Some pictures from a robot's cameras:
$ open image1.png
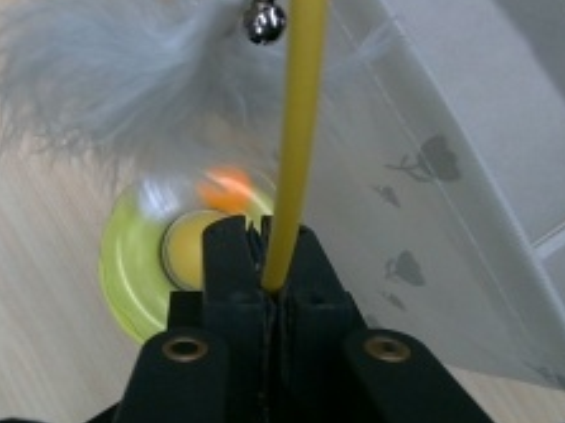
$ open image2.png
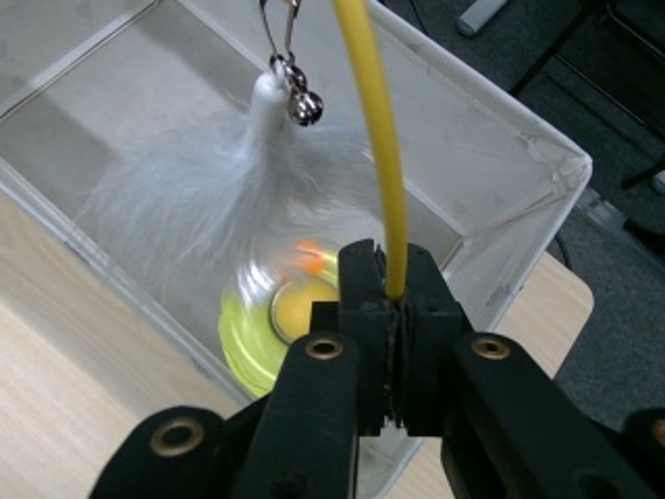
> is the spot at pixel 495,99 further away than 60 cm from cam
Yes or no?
No
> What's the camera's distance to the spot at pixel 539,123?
32.1 cm
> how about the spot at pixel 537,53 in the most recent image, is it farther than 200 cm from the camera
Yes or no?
No
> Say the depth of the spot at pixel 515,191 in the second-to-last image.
42.6 cm
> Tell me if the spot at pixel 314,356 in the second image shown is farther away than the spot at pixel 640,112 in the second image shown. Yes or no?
No
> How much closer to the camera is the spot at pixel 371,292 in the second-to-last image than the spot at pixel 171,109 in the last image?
14.6 cm
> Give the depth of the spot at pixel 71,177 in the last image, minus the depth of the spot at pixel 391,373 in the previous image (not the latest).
38.5 cm
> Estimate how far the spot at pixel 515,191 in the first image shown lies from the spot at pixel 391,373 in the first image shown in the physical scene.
38.9 cm
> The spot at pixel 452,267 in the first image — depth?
24.3 cm
